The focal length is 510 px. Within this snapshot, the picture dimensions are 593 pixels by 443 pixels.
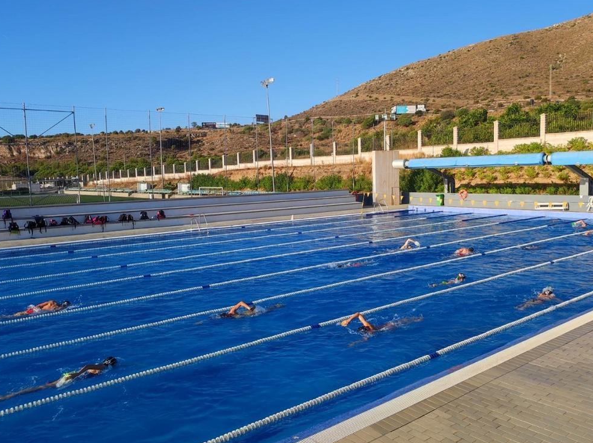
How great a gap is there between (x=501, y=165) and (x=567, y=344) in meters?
19.7

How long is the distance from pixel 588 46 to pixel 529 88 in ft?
41.9

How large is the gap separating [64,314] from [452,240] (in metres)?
11.6

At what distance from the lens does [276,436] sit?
4844mm

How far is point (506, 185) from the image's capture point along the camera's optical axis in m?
27.0

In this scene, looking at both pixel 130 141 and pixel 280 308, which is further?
pixel 130 141

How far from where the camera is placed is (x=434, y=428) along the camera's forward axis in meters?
3.99

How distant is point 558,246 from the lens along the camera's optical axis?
1449cm

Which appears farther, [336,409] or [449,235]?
[449,235]

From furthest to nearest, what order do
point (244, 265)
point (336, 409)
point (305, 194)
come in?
point (305, 194) > point (244, 265) > point (336, 409)

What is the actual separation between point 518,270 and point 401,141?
76.2 feet

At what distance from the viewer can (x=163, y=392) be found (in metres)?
5.98

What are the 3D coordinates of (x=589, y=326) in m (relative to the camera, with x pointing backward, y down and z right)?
(-6.48, 1.36, 3.80)

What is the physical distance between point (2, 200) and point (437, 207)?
2015 centimetres

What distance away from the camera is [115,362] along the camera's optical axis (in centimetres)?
671

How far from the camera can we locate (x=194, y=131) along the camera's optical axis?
143ft

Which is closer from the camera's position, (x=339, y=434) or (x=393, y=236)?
(x=339, y=434)

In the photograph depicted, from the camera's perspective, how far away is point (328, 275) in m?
11.7

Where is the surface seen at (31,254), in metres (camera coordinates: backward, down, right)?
(-15.14, 0.95, -7.74)

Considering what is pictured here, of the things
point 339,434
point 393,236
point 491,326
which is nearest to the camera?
point 339,434

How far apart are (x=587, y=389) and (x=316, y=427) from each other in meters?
2.51

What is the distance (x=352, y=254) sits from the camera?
1414 cm

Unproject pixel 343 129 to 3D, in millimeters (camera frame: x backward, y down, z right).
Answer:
(-58035, -10530, 5395)
